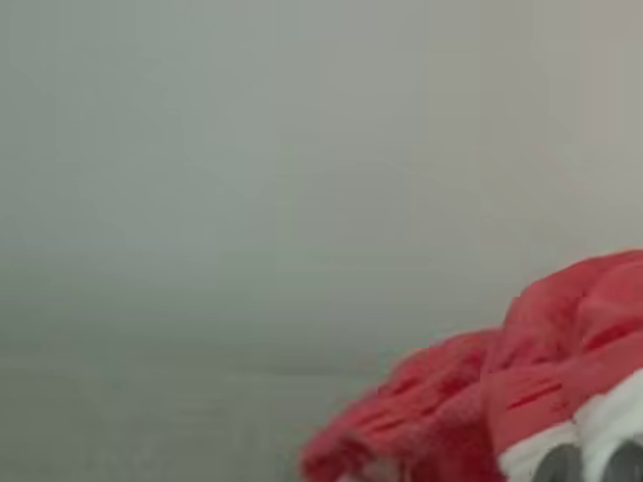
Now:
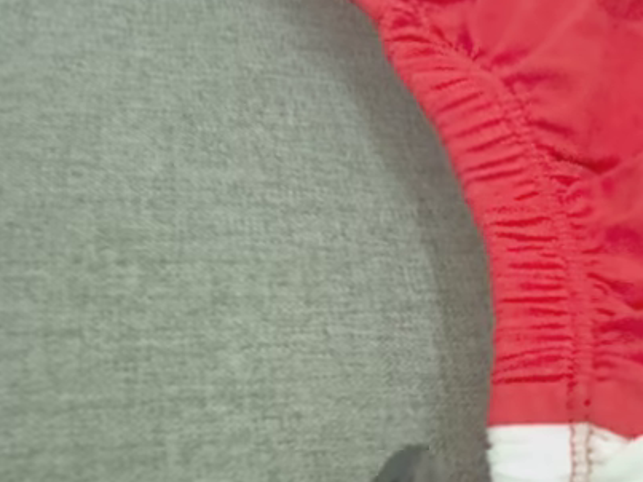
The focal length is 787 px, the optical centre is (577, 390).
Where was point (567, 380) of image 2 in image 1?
moved
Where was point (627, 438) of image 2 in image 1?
moved
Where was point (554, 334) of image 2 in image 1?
moved
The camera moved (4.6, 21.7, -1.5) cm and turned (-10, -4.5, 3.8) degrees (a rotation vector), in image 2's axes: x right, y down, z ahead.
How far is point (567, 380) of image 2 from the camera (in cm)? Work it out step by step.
Match in image 1: it moved, so can't triangulate
Depth by eye ≈ 12.1 cm
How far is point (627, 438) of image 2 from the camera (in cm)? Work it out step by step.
Match in image 1: it moved, so can't triangulate
Depth by eye ≈ 11.9 cm
